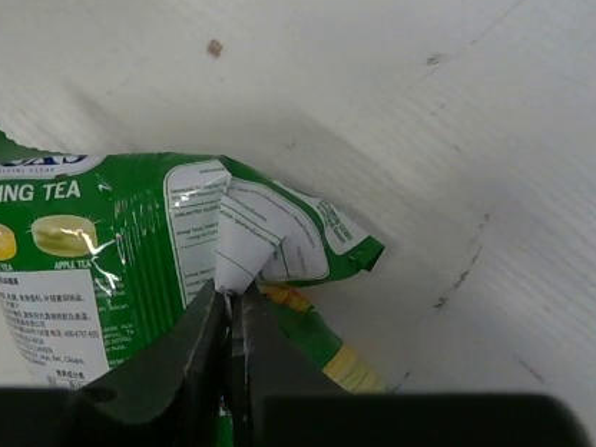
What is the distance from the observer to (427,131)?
0.174 metres

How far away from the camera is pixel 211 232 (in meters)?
0.145

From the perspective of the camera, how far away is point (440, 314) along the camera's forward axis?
0.175 metres

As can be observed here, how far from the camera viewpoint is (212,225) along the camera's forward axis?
0.474 feet

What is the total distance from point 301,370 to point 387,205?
0.099 meters

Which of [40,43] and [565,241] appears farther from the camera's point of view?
[40,43]

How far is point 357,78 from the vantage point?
0.180 metres

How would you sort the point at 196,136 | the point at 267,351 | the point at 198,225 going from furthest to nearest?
the point at 196,136, the point at 198,225, the point at 267,351

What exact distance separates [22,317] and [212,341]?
8.1cm

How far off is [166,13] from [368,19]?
0.236 feet

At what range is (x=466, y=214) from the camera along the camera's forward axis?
0.172m

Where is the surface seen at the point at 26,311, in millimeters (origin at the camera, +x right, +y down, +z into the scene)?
(-75, 24, 150)

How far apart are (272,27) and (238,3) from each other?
0.016 m

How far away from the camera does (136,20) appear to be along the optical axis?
0.200 meters

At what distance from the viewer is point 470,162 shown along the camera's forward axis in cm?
17.1

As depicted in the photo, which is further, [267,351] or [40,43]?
[40,43]

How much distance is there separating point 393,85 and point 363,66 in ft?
0.037

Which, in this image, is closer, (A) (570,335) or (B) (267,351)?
(B) (267,351)

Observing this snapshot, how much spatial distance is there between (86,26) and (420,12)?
0.121 metres

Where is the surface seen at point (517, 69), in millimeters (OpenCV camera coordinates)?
(63, -45, 168)

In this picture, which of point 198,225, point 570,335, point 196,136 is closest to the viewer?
point 198,225

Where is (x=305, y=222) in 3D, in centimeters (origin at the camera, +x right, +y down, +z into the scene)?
(0.2, 0.0, 14.8)

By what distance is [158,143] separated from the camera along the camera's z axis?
0.652ft
